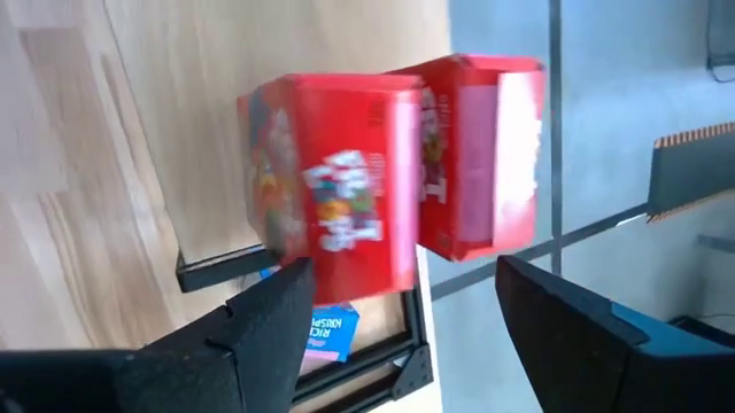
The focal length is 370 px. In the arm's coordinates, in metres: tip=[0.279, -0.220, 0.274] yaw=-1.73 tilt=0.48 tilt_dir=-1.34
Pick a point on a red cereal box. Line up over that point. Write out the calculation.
Red cereal box: pixel (330, 124)
Spot straight below the gripper: (390, 257)
Error right in the picture ≈ -0.020 m
Error up in the picture ≈ 0.041 m
Picture right, in the arm's axes = (cos(yaw), sin(yaw)) = (cos(-1.73), sin(-1.73)) = (-0.159, -0.987)
Picture up, in the arm's axes = (-sin(yaw), cos(yaw)) = (0.987, -0.159)
Move = error right × picture right + error up × picture up = -0.020 × (-0.159, -0.987) + 0.041 × (0.987, -0.159) = (0.044, 0.013) m
Goal = tip + move = (0.279, -0.220) + (0.044, 0.013) = (0.323, -0.207) m
Length of the move = √(0.044² + 0.013²) = 0.046 m
Already lined up (within 0.02 m)? 0.046 ≥ 0.02, so no
